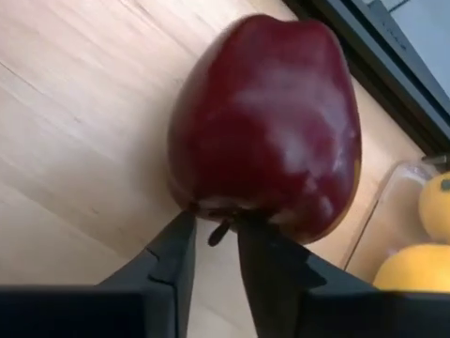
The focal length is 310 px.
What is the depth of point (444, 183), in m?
0.164
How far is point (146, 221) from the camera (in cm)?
13.5
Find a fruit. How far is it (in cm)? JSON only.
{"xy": [265, 126], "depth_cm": 8.9}
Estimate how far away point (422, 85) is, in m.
0.178
